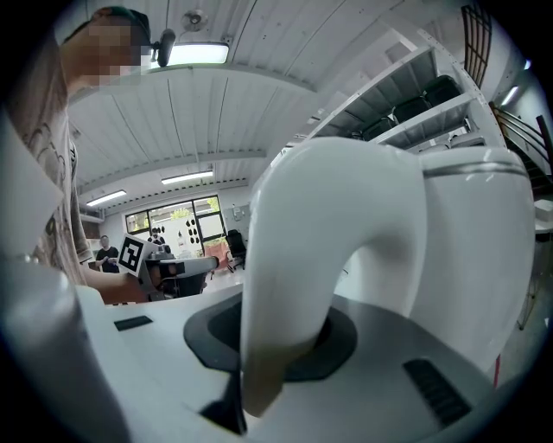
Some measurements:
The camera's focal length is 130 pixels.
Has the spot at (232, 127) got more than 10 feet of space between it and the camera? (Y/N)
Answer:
N.
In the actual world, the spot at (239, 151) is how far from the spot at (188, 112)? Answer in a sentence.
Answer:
The distance of the spot at (239, 151) from the spot at (188, 112) is about 5 feet.
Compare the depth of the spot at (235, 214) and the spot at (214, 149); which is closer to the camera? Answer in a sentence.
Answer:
Of the two, the spot at (235, 214) and the spot at (214, 149), the one nearest the camera is the spot at (214, 149).
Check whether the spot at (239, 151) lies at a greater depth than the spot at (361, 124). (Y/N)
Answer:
Y.
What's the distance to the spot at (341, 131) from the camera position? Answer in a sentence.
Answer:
Measured from the camera, the spot at (341, 131) is 4 feet away.
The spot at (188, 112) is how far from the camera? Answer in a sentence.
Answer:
The estimated depth of the spot at (188, 112) from the camera is 5 feet.
